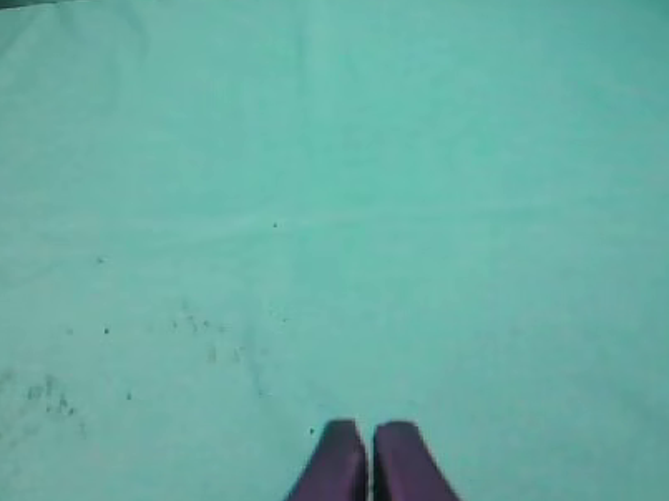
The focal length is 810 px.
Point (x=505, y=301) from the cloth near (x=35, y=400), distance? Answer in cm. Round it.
19 centimeters

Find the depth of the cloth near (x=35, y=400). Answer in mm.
334 millimeters

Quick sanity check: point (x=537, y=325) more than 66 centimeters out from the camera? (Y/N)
N

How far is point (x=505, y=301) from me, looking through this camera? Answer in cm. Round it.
34 centimeters

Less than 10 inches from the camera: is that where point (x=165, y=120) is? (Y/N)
N

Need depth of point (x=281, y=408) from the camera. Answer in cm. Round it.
31 centimeters

